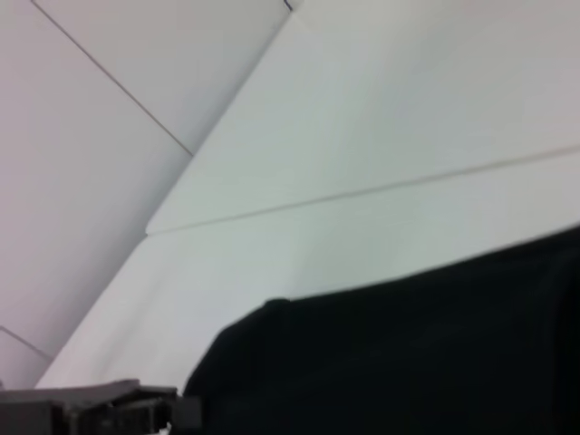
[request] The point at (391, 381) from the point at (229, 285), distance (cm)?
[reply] 27.7 centimetres
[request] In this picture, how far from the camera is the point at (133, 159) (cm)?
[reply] 92.4 centimetres
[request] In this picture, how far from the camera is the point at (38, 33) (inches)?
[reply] 32.7 inches
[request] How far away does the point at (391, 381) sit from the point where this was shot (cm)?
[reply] 31.1 centimetres
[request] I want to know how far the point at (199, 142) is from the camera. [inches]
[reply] 39.7 inches
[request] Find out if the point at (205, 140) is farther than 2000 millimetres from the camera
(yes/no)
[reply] No
